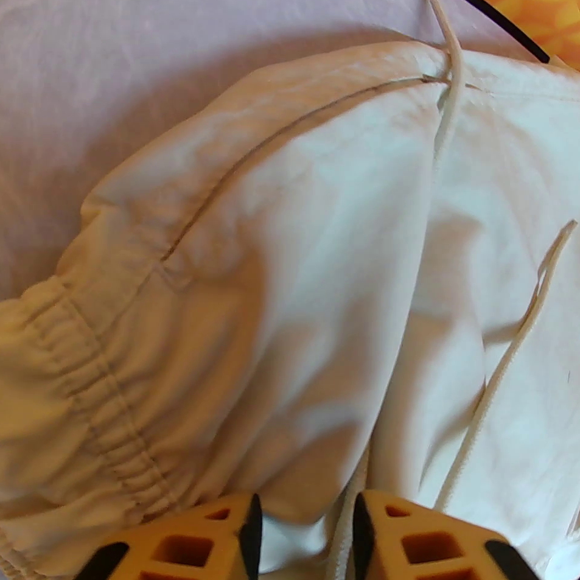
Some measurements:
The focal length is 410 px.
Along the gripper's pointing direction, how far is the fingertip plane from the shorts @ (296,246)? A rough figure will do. 24 mm
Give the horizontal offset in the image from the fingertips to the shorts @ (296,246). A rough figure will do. 6 mm right
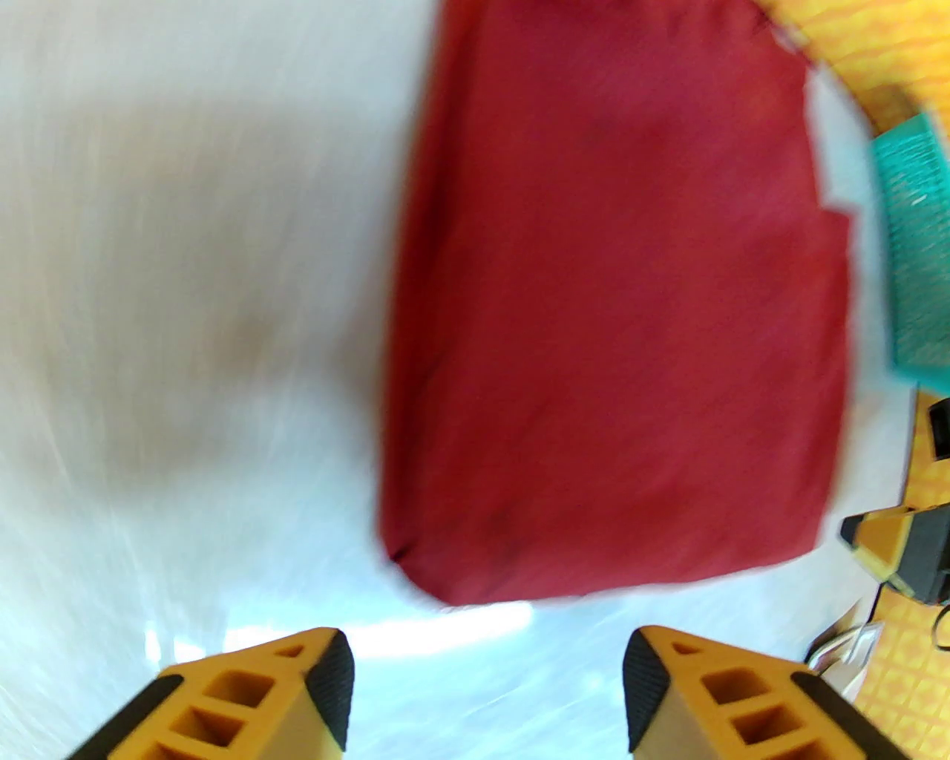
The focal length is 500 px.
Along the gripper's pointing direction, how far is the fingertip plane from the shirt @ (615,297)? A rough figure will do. 110 mm
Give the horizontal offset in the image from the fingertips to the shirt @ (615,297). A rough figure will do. 62 mm right
